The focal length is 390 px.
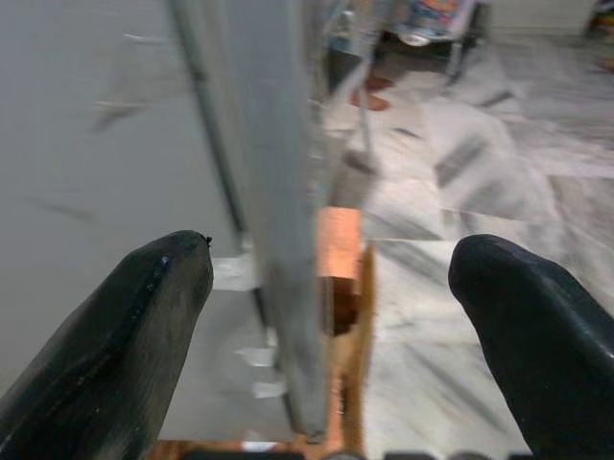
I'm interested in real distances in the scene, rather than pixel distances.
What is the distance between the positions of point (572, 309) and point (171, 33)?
136mm

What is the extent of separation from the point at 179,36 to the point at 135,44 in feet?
0.051

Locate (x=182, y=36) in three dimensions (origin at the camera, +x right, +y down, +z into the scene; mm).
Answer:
(-43, -65, 131)

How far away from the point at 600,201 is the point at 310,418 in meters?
1.187

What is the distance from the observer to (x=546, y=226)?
1123 mm

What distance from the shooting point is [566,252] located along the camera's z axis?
1.060 meters

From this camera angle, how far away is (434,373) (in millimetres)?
852

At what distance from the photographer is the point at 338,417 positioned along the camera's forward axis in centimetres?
73.8

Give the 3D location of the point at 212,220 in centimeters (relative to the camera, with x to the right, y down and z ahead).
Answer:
(-5.0, -0.4, 19.9)

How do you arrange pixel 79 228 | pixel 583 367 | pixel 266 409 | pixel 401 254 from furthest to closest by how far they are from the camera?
pixel 401 254 > pixel 266 409 > pixel 79 228 > pixel 583 367

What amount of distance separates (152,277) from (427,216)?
1147 millimetres

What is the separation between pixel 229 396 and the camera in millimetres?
416

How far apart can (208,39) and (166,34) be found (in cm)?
1.4

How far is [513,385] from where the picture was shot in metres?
0.076

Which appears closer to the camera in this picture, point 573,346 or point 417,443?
point 573,346

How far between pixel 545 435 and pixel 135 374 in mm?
70

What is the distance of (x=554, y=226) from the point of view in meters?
1.123

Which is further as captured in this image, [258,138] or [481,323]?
[258,138]

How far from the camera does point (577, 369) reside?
0.061 m

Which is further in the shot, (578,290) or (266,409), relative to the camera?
(266,409)

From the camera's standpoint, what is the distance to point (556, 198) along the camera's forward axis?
120.3 centimetres

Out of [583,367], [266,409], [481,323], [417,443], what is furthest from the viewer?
[417,443]

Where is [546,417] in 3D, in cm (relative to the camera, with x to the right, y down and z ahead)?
(4.0, 3.2, 6.5)
